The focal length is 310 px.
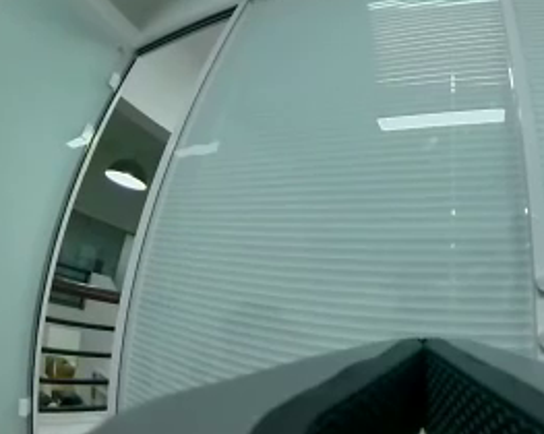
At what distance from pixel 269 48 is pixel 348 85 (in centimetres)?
39.2

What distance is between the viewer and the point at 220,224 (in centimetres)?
84.2

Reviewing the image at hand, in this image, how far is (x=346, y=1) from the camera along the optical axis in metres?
0.891

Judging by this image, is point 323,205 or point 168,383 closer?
point 323,205

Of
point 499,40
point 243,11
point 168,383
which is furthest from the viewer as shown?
point 243,11

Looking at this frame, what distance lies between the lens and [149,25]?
167.1cm

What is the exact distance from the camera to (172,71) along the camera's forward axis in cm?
174.2

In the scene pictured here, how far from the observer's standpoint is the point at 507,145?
0.474 meters

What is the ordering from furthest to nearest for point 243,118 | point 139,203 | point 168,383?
point 139,203 → point 243,118 → point 168,383

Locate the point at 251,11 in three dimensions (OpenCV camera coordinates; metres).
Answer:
(-0.142, -0.813, 1.178)

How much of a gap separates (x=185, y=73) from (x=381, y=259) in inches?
63.30

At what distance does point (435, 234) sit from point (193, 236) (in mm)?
622

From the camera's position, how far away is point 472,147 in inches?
20.40

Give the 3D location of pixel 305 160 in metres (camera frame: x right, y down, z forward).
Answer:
(0.074, -0.135, 0.752)

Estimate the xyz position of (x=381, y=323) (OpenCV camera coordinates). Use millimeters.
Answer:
(186, 199, 536)

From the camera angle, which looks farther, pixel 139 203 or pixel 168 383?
pixel 139 203

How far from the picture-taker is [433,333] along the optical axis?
1.558 feet

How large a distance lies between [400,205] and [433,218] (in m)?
0.073

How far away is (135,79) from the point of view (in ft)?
5.800

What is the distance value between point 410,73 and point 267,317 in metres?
0.656

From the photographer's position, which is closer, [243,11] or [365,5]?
[365,5]

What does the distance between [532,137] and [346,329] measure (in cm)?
53.1

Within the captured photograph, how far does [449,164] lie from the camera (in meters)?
0.539
